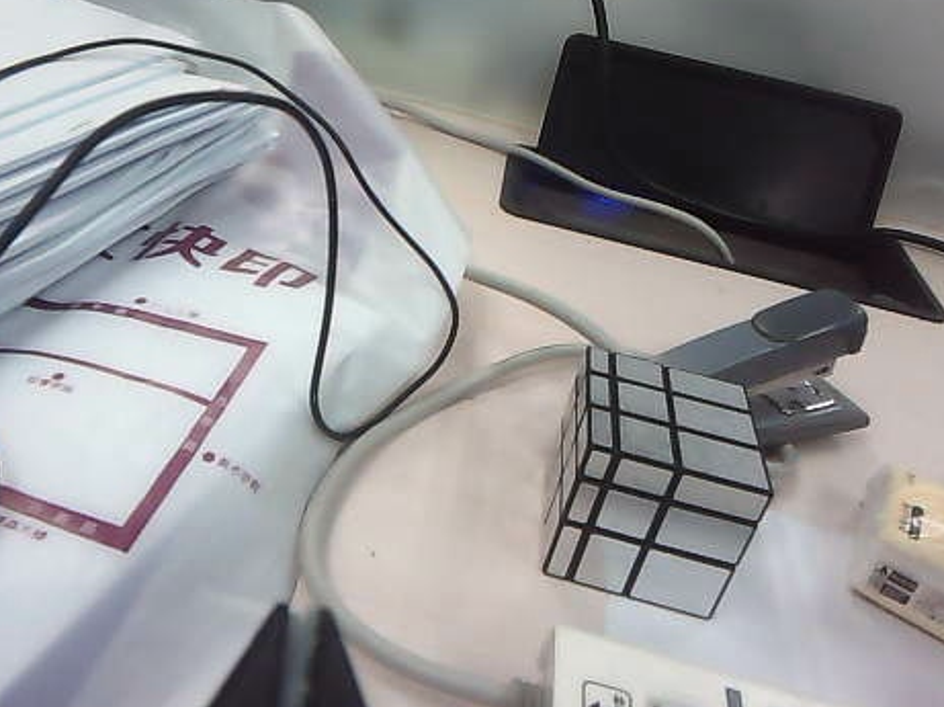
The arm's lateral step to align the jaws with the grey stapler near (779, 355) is 6.4 in right.
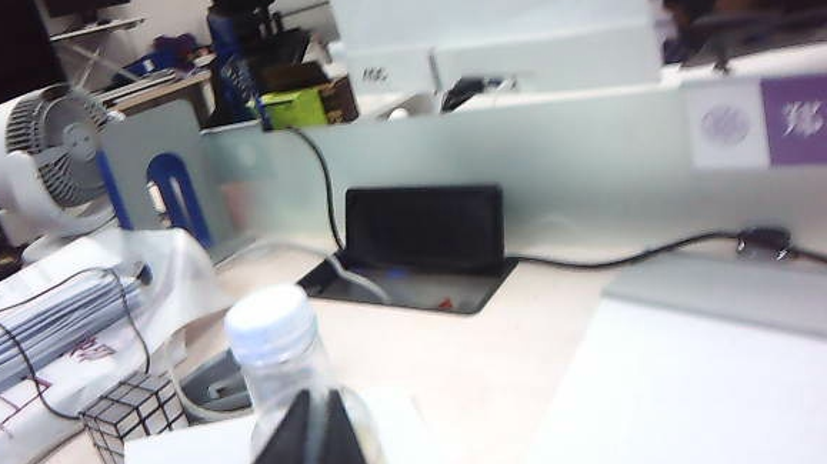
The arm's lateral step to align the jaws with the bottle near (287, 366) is 1.4 in left.
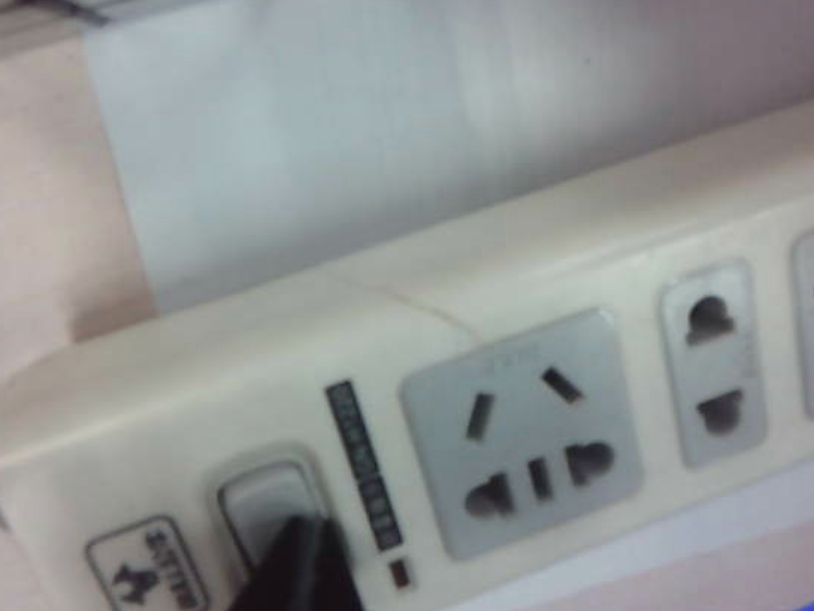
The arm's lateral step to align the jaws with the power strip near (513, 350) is 1.2 in right.
